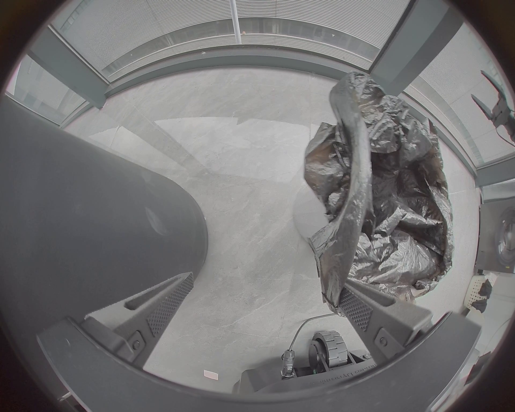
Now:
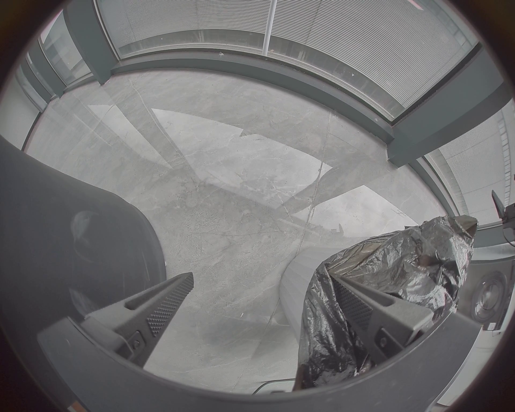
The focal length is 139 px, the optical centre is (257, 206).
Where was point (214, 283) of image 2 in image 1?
[245, 224]
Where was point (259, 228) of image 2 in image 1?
[272, 174]
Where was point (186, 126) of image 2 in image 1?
[195, 116]
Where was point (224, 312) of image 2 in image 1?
[258, 248]
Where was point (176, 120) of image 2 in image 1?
[185, 113]
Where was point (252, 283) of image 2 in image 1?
[276, 217]
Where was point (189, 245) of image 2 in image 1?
[221, 198]
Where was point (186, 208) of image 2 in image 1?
[212, 172]
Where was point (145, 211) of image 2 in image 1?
[180, 185]
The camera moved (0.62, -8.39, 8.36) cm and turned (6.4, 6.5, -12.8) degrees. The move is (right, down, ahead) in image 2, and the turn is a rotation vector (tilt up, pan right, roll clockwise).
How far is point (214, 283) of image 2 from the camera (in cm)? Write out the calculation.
Same point in image 1: (245, 224)
Lens distortion: too large to triangulate
Estimated depth: about 25.2 cm
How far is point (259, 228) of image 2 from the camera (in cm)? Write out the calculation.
Same point in image 1: (272, 174)
Lens distortion: small
With the camera's turn undone = (272, 174) rotated by (-6.4, -6.5, 12.8) degrees = (261, 192)
Shift in y = 192 - 228 = -36 px
Pixels from centre = 192 - 206 = -14 px
Depth = (focal length * move down - pixels from centre * move ahead) / shift = (139 * (-8.39) - (-14) * 8.36) / (-36) = (-1166.21 - (-117.04)) / (-36) = -1049.17 / (-36) = 29.1 cm
